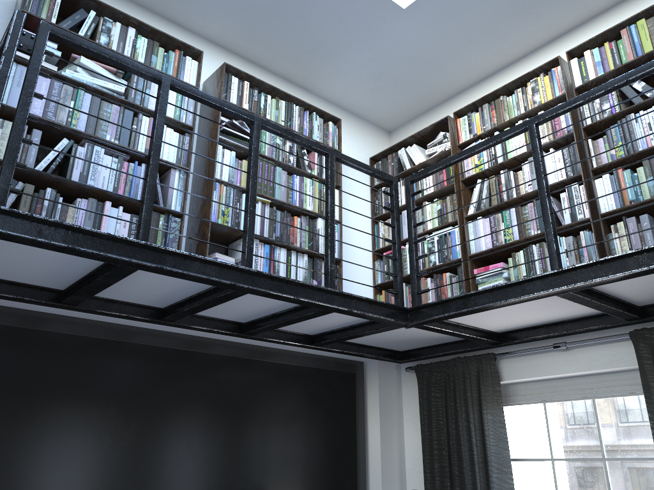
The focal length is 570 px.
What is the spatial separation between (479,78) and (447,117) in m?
0.49

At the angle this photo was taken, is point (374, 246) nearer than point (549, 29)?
No

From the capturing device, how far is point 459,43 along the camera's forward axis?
4.12 meters

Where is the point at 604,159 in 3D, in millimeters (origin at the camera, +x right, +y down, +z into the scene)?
(1603, -361, 3268)

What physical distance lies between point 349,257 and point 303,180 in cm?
81

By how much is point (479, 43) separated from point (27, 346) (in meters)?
3.49

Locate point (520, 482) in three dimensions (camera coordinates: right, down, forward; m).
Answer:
(1.22, 1.64, 3.57)

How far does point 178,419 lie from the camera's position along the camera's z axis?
3233 mm

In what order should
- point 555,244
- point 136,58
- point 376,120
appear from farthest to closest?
1. point 376,120
2. point 136,58
3. point 555,244

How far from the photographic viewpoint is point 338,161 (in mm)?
3259

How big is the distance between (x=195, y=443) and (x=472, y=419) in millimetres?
1758

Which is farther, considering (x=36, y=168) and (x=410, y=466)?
(x=410, y=466)

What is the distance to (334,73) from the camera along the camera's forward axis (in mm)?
4434

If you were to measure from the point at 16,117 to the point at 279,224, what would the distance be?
1.80 m

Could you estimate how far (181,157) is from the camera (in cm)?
333

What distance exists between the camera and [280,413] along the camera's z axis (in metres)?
3.69

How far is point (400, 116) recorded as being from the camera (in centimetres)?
498

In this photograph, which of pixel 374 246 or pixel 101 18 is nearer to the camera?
pixel 101 18

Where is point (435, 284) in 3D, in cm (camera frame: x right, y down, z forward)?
(76, 44, 399)

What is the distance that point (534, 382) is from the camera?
365 cm

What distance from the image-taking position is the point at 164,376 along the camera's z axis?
3.25m

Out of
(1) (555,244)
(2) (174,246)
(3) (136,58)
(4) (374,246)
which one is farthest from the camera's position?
(4) (374,246)

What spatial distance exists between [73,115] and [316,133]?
1.72m
